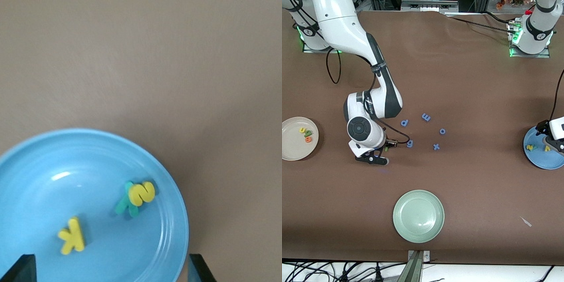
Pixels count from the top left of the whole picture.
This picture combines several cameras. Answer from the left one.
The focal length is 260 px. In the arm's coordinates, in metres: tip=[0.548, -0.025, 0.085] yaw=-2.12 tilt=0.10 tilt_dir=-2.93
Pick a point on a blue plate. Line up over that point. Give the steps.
Blue plate: at (15, 199)
Where the gripper would land: (112, 212)
Error right in the image: about -0.091 m
Error up in the image: about 0.018 m
Image right, in the arm's axes = (cos(yaw), sin(yaw)) = (cos(-2.12), sin(-2.12)) = (-0.522, -0.853)
Image up, in the arm's axes = (-sin(yaw), cos(yaw)) = (0.853, -0.522)
Move = error right * image right + error up * image up = -0.091 * (-0.522, -0.853) + 0.018 * (0.853, -0.522) = (0.063, 0.068) m
Goal = tip + move = (0.548, -0.025) + (0.063, 0.068) = (0.611, 0.043) m
Distance to move = sqrt(0.063^2 + 0.068^2) = 0.093 m
Lined up before the move (within 0.02 m)? 0.093 >= 0.02, so no
